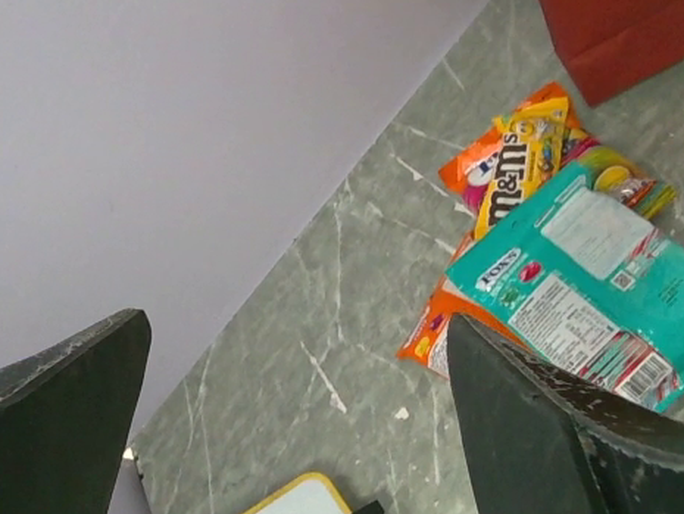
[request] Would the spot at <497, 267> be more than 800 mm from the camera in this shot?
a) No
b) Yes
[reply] a)
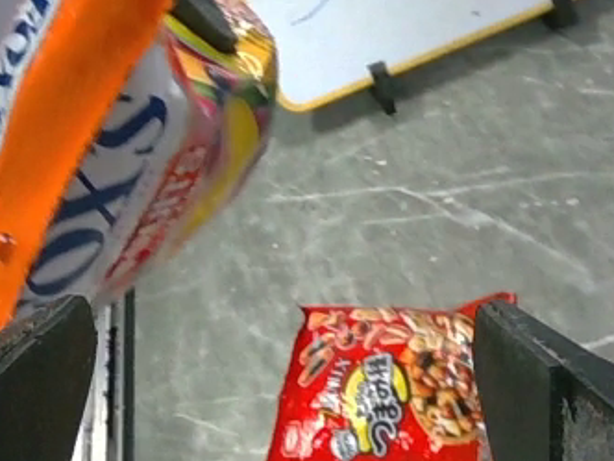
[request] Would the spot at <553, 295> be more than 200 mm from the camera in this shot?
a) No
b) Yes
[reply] b)
